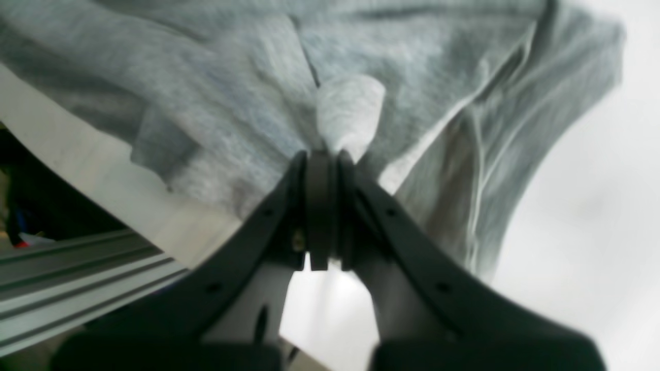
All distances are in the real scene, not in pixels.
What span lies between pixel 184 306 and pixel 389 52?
19.2 cm

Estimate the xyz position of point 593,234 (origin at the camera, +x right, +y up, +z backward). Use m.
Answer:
(0.165, -0.031, -0.176)

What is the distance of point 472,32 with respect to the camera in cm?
18.1

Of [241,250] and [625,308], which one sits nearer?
[241,250]

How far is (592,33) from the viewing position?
170 mm

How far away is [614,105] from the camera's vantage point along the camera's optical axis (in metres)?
0.171

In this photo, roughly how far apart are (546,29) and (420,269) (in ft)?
0.644

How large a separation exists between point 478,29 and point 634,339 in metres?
0.219

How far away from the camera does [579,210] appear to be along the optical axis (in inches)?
6.99

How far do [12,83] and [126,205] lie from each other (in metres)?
0.190

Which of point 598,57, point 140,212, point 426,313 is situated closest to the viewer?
point 426,313

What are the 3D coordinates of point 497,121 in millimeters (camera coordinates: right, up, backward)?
(107, 41, -180)

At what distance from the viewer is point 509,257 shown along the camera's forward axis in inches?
7.48

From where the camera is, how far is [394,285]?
0.069 metres

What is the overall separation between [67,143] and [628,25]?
44.6cm

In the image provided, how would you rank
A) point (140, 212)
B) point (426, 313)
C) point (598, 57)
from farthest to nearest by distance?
point (140, 212), point (598, 57), point (426, 313)

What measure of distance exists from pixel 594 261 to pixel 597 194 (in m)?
0.042

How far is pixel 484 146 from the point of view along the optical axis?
0.180 m

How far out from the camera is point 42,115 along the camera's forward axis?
0.888 feet

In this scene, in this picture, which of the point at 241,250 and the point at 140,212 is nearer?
the point at 241,250

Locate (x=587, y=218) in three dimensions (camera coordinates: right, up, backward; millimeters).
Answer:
(162, -21, -176)

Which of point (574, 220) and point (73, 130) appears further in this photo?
point (73, 130)

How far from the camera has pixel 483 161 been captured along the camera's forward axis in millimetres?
181
